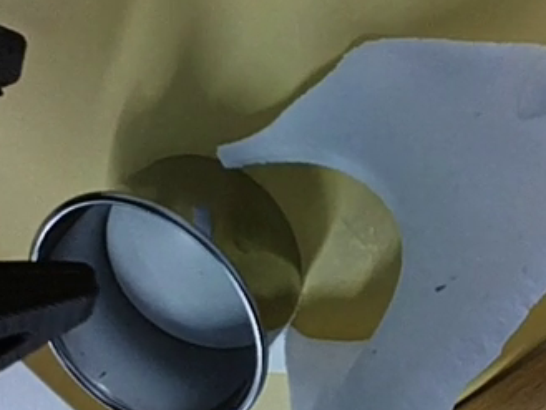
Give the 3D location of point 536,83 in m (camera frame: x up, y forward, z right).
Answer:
(0.021, 0.090, 0.045)

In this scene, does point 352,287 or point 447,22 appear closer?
point 447,22

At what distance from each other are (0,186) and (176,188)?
3.20 inches

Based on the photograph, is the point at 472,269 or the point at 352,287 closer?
the point at 472,269

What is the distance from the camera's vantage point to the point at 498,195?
3.37 inches

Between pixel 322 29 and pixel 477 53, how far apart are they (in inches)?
1.35

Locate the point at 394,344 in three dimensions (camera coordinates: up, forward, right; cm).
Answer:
(-2.2, 8.7, 1.9)

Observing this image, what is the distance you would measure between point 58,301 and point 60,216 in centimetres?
3.0

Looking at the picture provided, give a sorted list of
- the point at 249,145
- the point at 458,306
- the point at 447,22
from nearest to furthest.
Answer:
the point at 458,306
the point at 447,22
the point at 249,145

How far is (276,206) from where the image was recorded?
5.37 inches

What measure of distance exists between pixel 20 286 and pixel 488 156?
0.08 m

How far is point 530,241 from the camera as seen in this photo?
0.08m

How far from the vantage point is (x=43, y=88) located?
150 mm

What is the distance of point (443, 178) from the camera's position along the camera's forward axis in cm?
9.5

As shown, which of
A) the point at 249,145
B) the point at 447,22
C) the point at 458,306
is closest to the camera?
the point at 458,306

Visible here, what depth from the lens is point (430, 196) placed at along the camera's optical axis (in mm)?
96

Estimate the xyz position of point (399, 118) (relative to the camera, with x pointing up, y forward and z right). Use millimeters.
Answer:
(16, 106, 24)

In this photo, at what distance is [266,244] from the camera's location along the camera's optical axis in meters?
0.13

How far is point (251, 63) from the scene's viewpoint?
0.415 feet

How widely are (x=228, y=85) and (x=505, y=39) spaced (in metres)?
0.06

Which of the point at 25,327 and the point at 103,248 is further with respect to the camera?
the point at 103,248

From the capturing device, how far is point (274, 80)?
12.6cm

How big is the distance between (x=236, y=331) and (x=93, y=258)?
0.04 metres
